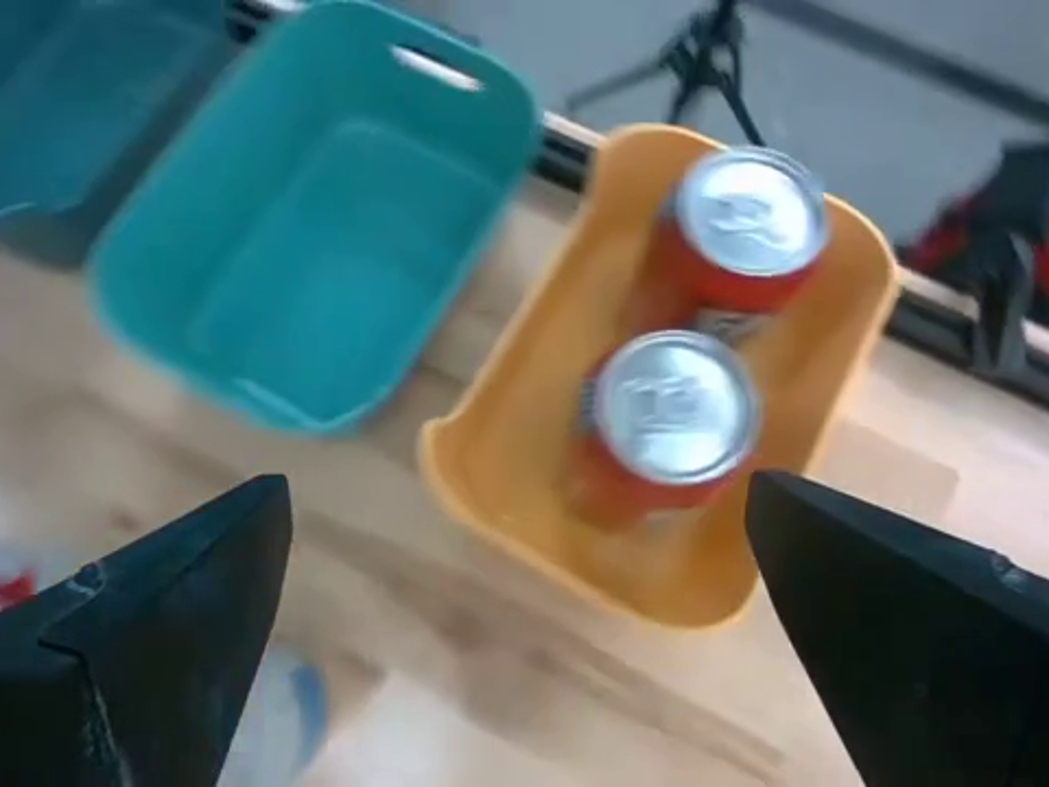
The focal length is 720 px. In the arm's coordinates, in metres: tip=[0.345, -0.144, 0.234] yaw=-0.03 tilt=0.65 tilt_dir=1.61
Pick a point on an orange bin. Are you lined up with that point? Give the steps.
Orange bin: at (527, 473)
Spot straight below the gripper: (521, 576)
Offset right in the picture ≈ 0.004 m
Offset up in the picture ≈ 0.050 m
Picture right, in the arm's axes = (cos(yaw), sin(yaw)) = (cos(-0.03), sin(-0.03)) = (1.000, -0.030)
Picture up, in the arm's axes = (-sin(yaw), cos(yaw)) = (0.030, 1.000)
Move = offset right × picture right + offset up × picture up = 0.004 × (1.000, -0.030) + 0.050 × (0.030, 1.000) = (0.005, 0.050) m
New position = tip + move = (0.345, -0.144) + (0.005, 0.050) = (0.350, -0.094) m
Length of the move = √(0.005² + 0.050²) = 0.050 m
Lined up (within 0.02 m)? 0.050 ≥ 0.02, so no
